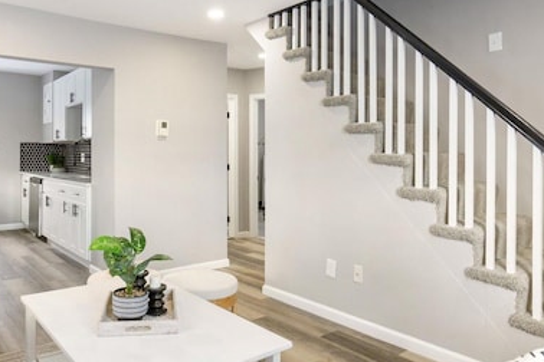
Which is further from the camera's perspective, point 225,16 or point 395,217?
point 225,16

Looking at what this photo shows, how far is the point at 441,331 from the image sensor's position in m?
2.67

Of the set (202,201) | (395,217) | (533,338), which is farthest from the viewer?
(202,201)

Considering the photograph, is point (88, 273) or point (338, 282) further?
point (88, 273)

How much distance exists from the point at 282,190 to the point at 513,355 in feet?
6.20

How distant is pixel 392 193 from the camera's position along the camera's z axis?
2906mm

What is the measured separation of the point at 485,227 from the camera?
2557 mm

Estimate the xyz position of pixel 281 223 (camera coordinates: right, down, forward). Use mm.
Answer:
(61, 358, 3650)

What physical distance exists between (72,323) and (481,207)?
2.59 m

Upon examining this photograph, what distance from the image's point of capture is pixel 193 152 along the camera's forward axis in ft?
14.2

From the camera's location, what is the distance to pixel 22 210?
6364 millimetres

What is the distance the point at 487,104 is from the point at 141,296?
2.01 metres

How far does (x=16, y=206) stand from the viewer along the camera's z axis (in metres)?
6.43

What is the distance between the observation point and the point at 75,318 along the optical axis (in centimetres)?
177

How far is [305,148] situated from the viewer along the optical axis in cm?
344

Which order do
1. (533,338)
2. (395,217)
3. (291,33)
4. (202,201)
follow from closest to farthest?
(533,338) → (395,217) → (291,33) → (202,201)

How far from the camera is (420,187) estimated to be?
277 centimetres

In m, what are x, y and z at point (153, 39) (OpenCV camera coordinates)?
(-1.14, -1.35, 3.99)

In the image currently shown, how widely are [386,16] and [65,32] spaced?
2505 mm

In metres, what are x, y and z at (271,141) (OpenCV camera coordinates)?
(-0.02, -0.34, 3.73)

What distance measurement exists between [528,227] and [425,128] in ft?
3.37

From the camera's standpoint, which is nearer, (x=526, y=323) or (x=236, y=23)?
(x=526, y=323)

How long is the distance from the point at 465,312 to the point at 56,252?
4453mm
